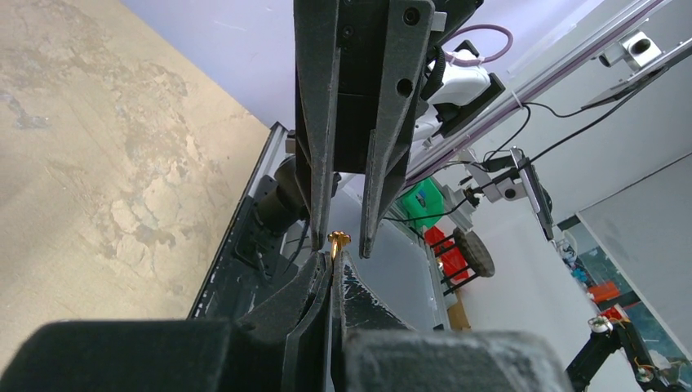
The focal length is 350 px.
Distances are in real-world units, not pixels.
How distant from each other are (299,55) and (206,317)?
0.342 meters

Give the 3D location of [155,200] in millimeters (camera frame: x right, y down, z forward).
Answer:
(-249, 1, 444)

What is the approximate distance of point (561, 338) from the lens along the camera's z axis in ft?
7.106

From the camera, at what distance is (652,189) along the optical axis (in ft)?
8.282

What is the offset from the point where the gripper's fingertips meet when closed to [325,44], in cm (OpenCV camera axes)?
(-0.5, -9.9, 1.8)

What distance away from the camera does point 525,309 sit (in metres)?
2.383

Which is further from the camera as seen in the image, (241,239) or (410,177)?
(410,177)

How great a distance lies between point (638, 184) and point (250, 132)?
9.956ft

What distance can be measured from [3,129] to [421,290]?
783mm

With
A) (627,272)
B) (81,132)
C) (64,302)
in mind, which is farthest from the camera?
(627,272)

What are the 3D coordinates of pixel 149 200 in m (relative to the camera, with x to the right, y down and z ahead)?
(-0.253, 0.001, 0.437)

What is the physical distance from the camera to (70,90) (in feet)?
1.442

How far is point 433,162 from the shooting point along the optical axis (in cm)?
80.1

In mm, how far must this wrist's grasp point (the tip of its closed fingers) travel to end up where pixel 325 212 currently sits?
21

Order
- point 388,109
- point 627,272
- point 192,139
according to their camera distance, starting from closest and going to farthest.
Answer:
point 388,109, point 192,139, point 627,272

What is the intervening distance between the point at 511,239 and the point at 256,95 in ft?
8.106

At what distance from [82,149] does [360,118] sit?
1.251ft

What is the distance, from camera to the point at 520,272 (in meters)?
2.523

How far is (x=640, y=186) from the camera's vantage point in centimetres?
258.5

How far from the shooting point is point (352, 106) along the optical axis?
19.6cm

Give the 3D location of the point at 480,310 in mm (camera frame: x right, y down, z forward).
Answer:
(957, 825, 2591)

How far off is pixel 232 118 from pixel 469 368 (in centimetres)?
71.6

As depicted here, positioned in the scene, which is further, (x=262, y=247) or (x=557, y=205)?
(x=557, y=205)

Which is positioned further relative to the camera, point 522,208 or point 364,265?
point 522,208

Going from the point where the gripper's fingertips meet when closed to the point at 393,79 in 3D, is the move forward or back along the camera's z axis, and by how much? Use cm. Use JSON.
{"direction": "forward", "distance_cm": 1.8}

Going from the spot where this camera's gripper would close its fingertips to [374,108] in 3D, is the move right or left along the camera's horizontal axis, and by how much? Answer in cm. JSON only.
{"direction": "right", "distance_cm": 2.1}

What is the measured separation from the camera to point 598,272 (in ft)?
8.177
